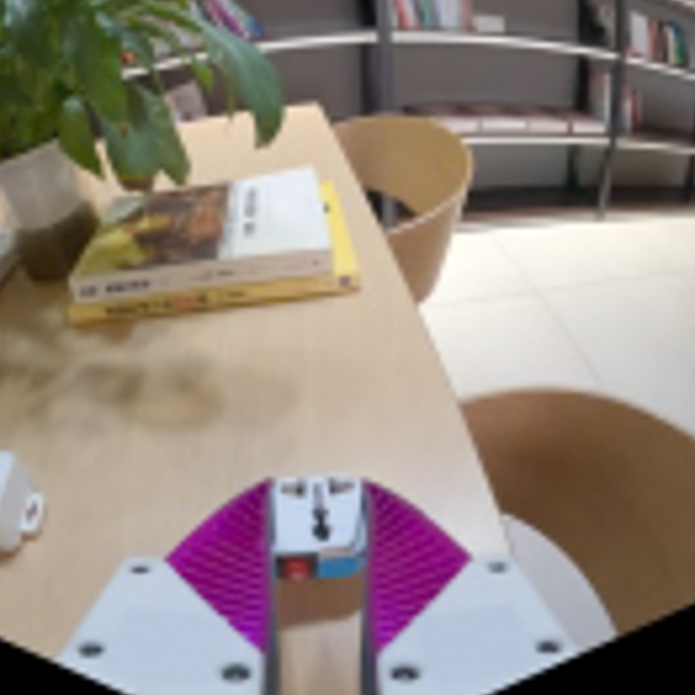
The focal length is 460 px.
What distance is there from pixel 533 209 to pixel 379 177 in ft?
4.607

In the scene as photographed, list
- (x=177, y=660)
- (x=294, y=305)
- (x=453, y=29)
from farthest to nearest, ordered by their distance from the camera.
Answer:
(x=453, y=29)
(x=294, y=305)
(x=177, y=660)

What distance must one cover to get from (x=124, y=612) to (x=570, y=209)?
2.286m

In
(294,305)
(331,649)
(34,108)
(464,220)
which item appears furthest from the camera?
(464,220)

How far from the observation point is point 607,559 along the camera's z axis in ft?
0.950

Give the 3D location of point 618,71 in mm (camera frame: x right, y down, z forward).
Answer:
(1215, -1144, 1477)

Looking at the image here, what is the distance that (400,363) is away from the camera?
0.291m

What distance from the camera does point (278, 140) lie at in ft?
2.111

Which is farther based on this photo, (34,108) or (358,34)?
(358,34)

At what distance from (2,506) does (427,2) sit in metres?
1.872

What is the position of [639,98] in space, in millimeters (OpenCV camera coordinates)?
(1553, -1223, 1767)

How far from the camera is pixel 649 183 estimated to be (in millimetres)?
2228

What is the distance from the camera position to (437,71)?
68.67 inches

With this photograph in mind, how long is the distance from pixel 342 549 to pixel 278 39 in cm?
164.0

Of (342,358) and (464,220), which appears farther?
(464,220)

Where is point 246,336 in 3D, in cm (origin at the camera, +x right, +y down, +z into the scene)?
(-6.9, -0.7, 31.6)

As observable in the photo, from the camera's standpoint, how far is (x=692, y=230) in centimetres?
188.9

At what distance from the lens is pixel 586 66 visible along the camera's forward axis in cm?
172.9

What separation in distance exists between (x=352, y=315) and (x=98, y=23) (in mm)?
251

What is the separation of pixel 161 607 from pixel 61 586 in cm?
15.5

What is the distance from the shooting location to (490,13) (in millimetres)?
1557

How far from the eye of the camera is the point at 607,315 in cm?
144.4

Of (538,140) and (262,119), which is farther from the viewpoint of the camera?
(538,140)
